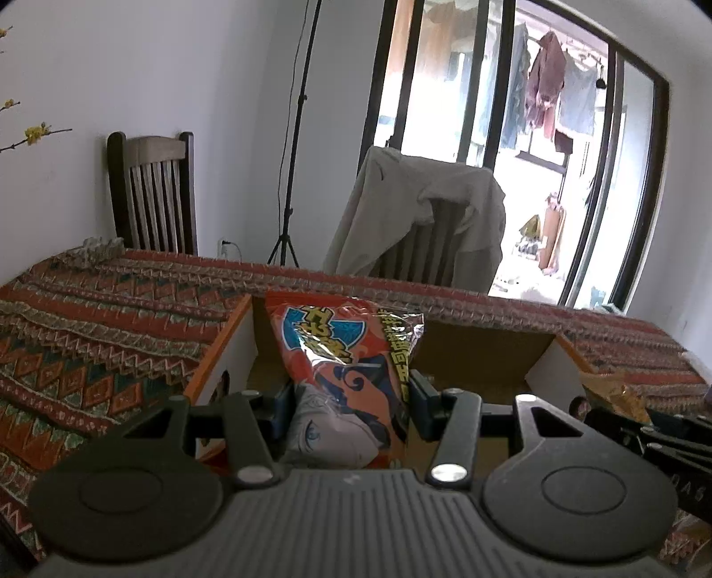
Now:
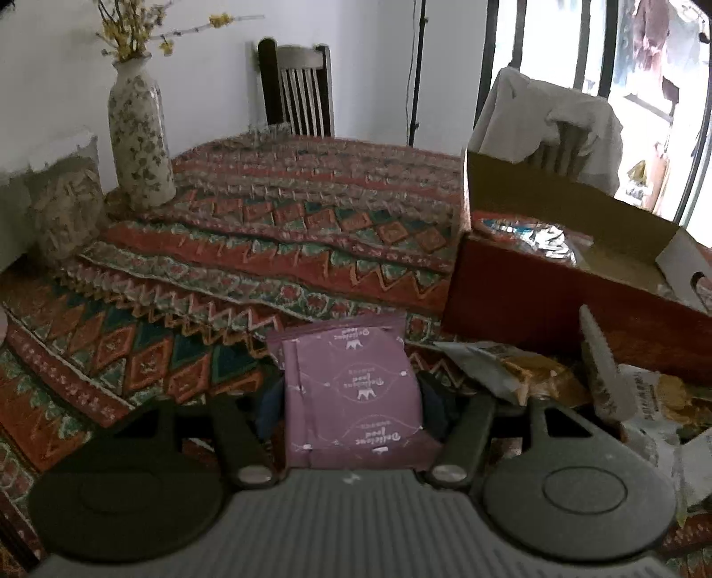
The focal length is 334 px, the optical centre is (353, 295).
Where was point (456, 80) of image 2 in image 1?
[334, 159]
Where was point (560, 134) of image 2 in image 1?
[434, 212]
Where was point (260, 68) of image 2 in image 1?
[108, 166]
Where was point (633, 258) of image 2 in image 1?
[492, 386]
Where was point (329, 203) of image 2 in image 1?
[113, 365]
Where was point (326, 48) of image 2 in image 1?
[190, 135]
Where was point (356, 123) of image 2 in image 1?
[228, 211]
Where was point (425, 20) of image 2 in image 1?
[304, 97]
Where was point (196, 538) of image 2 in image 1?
on the gripper
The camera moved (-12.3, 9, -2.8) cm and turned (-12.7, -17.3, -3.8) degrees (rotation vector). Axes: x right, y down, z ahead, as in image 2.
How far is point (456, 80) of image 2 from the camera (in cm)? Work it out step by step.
In image 1: (334, 159)
Lens distortion: too large to triangulate
Depth by eye ≈ 145.3 cm
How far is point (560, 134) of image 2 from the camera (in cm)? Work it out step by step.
In image 1: (434, 212)
Lens distortion: too large to triangulate
Depth by eye ≈ 86.9 cm
